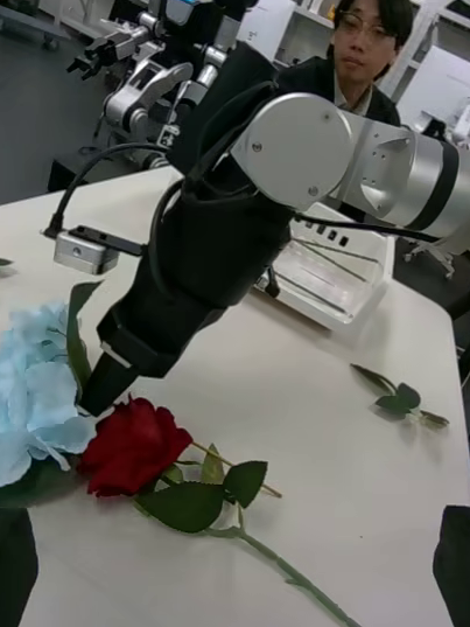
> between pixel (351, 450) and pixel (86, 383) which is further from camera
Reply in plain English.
Between pixel (351, 450) and pixel (86, 383), the object deeper in the scene is pixel (351, 450).
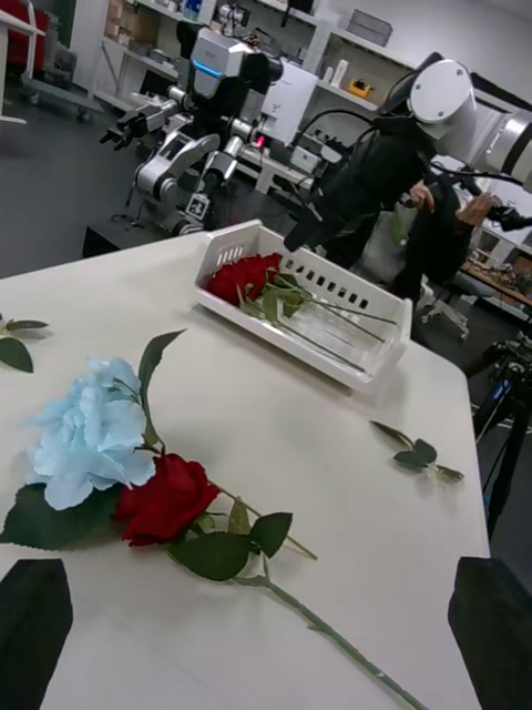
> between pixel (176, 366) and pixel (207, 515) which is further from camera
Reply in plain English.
Between pixel (176, 366) and pixel (207, 515), the object deeper in the scene is pixel (176, 366).
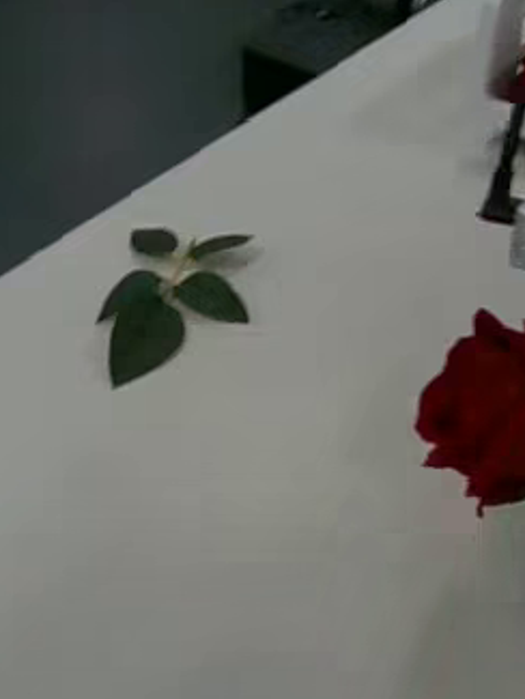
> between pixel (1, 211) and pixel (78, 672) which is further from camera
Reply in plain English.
Between pixel (1, 211) and pixel (78, 672), the object deeper in the scene is pixel (1, 211).
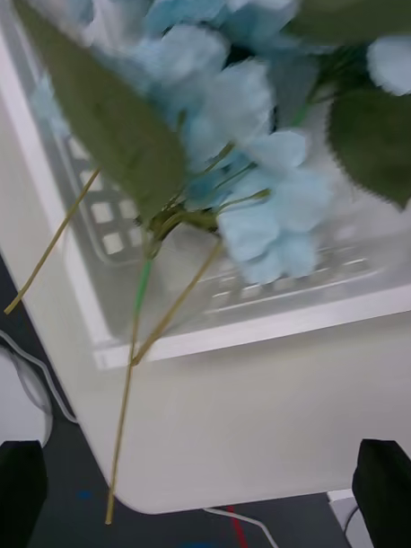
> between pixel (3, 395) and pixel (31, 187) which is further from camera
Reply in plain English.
Between pixel (3, 395) and pixel (31, 187), the object deeper in the scene is pixel (3, 395).
